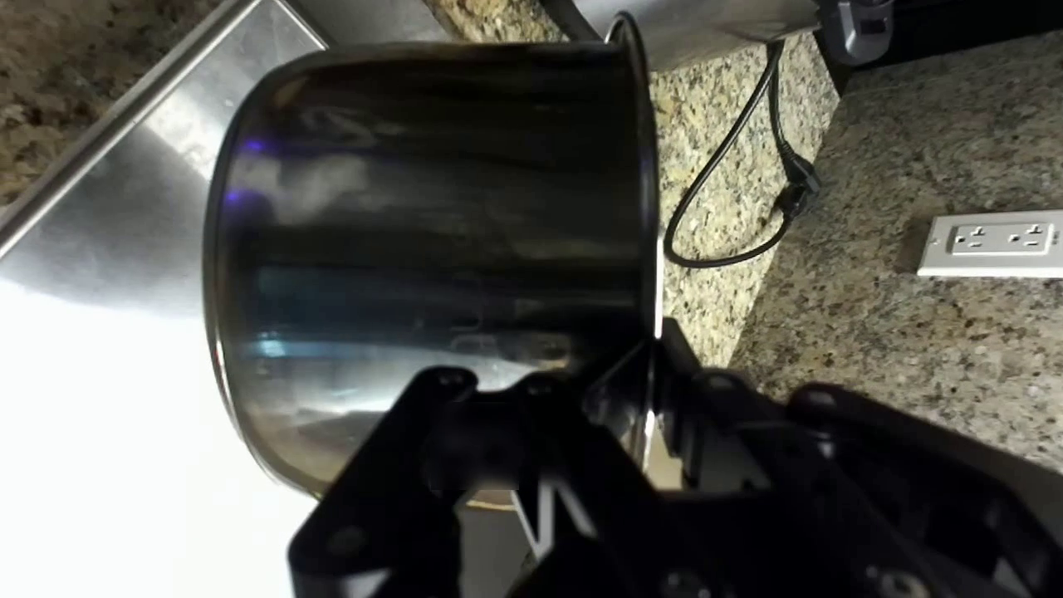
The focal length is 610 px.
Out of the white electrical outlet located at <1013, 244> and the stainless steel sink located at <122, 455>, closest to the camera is the stainless steel sink.
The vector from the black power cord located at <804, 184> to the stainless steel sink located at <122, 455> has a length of 67.5 centimetres.
